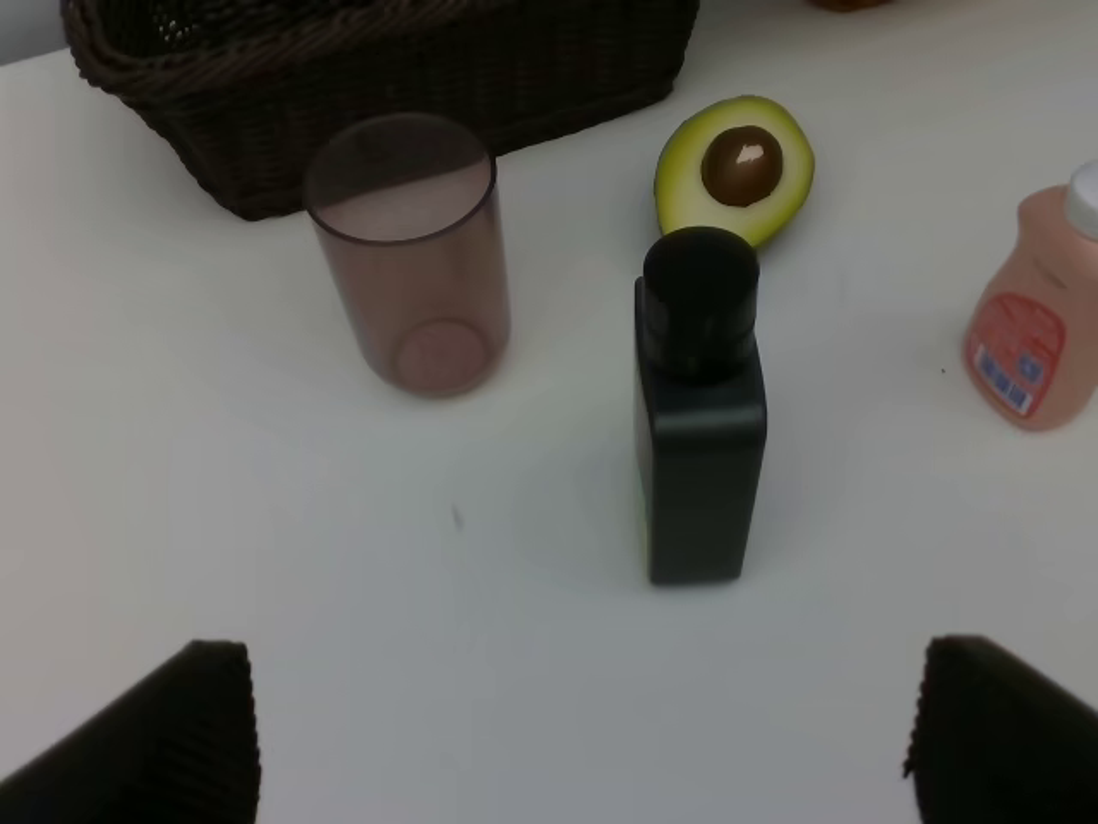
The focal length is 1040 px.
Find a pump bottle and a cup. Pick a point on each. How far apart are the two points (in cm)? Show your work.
Pump bottle: at (699, 414), depth ≈ 29.4 cm
Cup: at (409, 256), depth ≈ 34.7 cm
Difference across the image ≈ 10.4 cm
Depth difference = 34.7 - 29.4 = 5.3 cm
Total distance = √(difference across the image² + depth difference²) = √(10.4² + 5.3²) = 11.7 cm
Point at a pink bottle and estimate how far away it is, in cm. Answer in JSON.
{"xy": [1038, 316], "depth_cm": 37.7}
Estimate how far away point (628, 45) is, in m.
0.497
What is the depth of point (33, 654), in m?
0.369
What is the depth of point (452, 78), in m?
0.467
